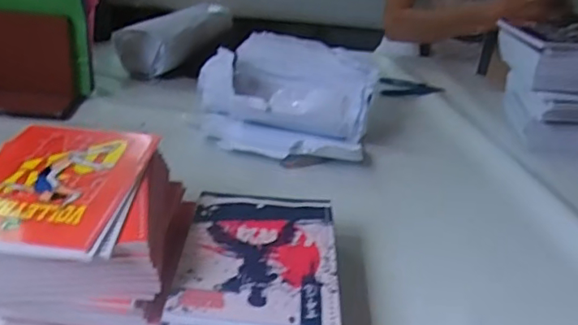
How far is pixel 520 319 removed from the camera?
553 mm

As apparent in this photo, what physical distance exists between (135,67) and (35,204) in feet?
1.883

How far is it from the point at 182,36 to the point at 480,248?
0.656 m

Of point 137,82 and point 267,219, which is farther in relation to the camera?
point 137,82

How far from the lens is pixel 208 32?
1.093m

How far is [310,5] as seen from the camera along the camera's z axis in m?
2.486

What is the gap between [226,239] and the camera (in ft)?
1.845

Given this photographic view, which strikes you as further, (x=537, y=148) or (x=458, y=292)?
(x=537, y=148)

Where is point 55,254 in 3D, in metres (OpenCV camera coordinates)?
(-0.183, 0.072, 0.444)

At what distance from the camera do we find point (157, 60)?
100.6 centimetres

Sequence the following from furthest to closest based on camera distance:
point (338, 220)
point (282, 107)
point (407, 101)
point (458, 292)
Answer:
point (407, 101) → point (282, 107) → point (338, 220) → point (458, 292)

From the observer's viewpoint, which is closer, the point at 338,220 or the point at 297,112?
the point at 338,220

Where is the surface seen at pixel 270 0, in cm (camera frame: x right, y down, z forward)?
(-7.8, -69.5, 243.0)

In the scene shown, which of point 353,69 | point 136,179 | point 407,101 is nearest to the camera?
point 136,179

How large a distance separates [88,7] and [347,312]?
1.964 ft

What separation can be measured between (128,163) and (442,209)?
1.299 ft

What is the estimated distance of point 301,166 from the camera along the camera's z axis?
806mm

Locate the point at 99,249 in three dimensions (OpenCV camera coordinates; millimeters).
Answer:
(-147, 68, 439)

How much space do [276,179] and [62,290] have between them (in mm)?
350

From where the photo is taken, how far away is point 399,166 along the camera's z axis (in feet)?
2.737

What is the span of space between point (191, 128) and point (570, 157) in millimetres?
579

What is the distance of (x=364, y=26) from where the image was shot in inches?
102.42

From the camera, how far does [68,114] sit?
2.930 feet
